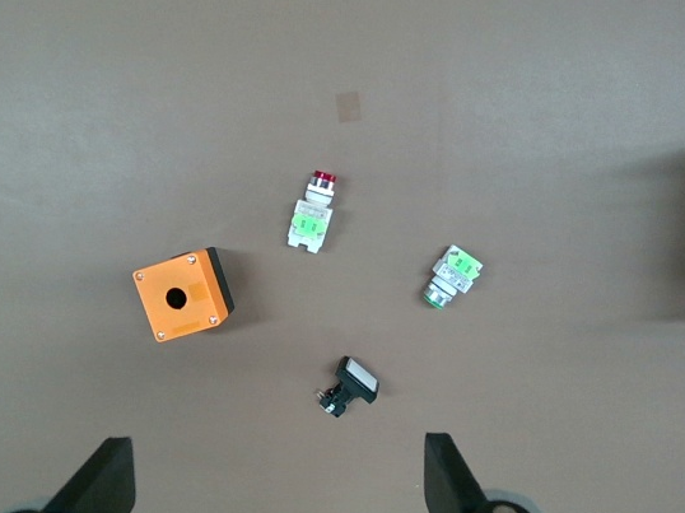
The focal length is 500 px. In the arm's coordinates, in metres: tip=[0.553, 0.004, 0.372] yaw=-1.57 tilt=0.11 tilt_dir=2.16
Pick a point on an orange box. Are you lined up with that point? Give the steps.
Orange box: pixel (183, 292)
Where the gripper would land: (336, 265)
Error right in the picture ~ -0.152 m
Error up in the picture ~ -0.019 m
Picture right, in the arm's axes = (cos(yaw), sin(yaw)) = (cos(-1.57), sin(-1.57)) = (0.001, -1.000)
Picture up, in the arm's axes = (-sin(yaw), cos(yaw)) = (1.000, 0.001)
Move = error right * picture right + error up * picture up = -0.152 * (0.001, -1.000) + (-0.019) * (1.000, 0.001) = (-0.019, 0.152) m
Goal = tip + move = (0.553, 0.004) + (-0.019, 0.152) = (0.534, 0.156) m
Length of the move = sqrt((-0.019)**2 + 0.152**2) = 0.153 m
Lined up (within 0.02 m)? 0.153 >= 0.02, so no
